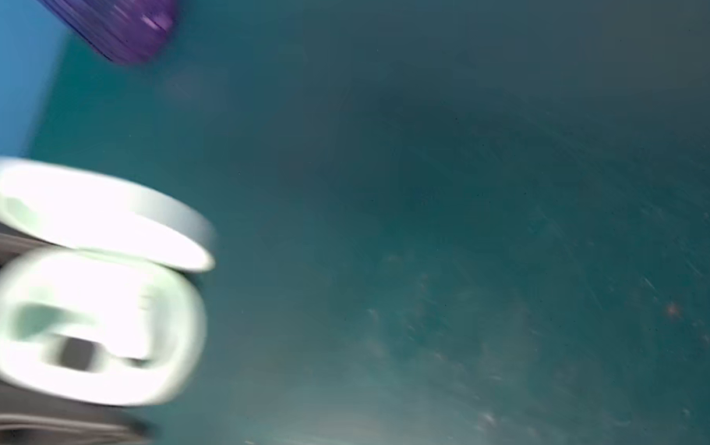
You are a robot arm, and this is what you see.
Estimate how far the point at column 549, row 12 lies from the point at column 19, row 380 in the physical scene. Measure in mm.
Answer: 368 mm
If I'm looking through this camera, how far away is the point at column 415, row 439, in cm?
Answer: Somewhere near 33.6 cm.
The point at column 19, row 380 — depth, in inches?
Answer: Around 4.9 in.
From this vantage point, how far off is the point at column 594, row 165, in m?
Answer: 0.338 m, roughly.
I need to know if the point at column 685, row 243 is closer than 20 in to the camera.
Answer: Yes
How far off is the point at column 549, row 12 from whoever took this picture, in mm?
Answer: It's about 375 mm away.
